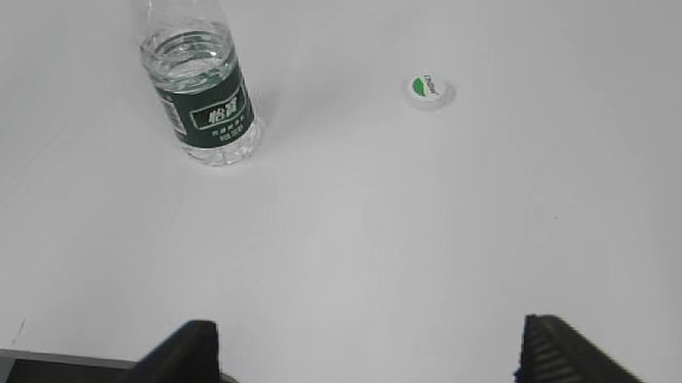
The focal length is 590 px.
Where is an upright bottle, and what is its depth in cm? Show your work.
Location: (205, 92)
Edge pixels: (150, 78), (236, 52)
Span in pixels = √((236 - 150)² + (78 - 52)²) = 90 px
Real span ≈ 5.6 cm
Distance from the camera = focal length · real span / span in pixels = 590 · 5.6 / 90 = 36.7 cm
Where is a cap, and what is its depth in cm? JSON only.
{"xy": [428, 90], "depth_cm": 46.1}
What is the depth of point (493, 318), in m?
0.367
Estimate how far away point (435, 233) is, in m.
0.402
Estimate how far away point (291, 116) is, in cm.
46.4
